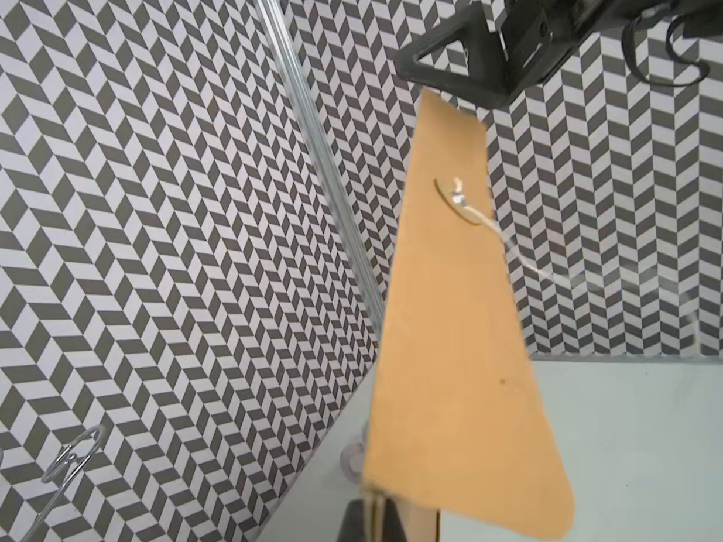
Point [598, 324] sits 68 cm from the camera.
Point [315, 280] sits 76 cm from the camera.
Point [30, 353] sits 40 cm from the camera.
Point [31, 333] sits 40 cm from the camera.
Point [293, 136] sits 74 cm from the camera.
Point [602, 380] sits 61 cm from the camera.
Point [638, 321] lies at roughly 65 cm from the camera.
